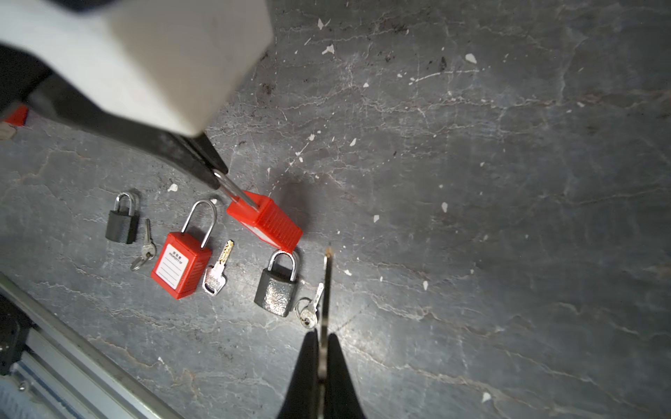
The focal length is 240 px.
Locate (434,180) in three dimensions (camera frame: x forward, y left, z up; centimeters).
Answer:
(18.0, -8.6, 2.1)

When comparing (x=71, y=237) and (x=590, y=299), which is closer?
(x=590, y=299)

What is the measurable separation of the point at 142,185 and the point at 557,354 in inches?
15.05

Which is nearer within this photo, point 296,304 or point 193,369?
point 296,304

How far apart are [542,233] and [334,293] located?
0.153 metres

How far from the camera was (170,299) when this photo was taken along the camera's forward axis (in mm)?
241

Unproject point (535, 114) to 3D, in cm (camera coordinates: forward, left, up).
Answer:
(16.4, -14.9, 6.2)

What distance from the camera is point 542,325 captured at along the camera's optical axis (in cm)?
15.9

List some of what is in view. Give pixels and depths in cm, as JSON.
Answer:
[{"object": "labelled red padlock", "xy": [182, 264], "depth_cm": 21.4}, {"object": "black padlock", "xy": [122, 221], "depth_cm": 24.8}, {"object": "held padlock", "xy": [265, 221], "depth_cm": 15.8}, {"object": "key", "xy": [308, 316], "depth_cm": 19.9}]

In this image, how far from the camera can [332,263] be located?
0.197 meters

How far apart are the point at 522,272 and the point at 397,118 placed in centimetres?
13.6

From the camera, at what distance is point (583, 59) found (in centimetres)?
15.9

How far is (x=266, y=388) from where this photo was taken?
209 millimetres

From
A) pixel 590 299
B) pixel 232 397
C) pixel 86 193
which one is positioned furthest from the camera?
pixel 86 193

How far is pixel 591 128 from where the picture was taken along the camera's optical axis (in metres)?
0.156

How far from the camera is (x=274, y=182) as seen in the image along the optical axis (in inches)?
8.47

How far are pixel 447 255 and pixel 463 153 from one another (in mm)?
72

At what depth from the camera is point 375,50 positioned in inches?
7.71
